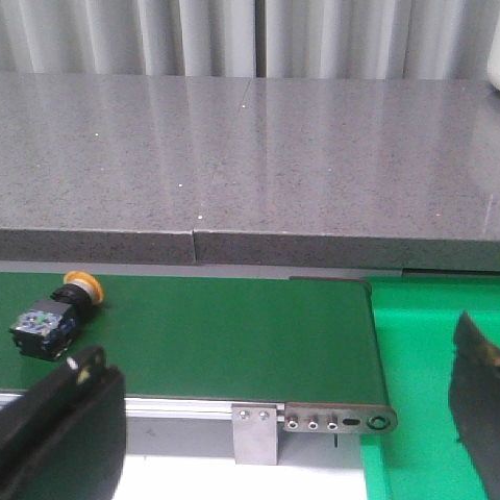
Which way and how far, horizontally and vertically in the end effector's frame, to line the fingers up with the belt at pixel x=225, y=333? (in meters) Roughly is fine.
left by 0.05 m, down by 0.16 m
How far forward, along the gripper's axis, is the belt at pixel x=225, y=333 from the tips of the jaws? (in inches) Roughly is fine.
11 in
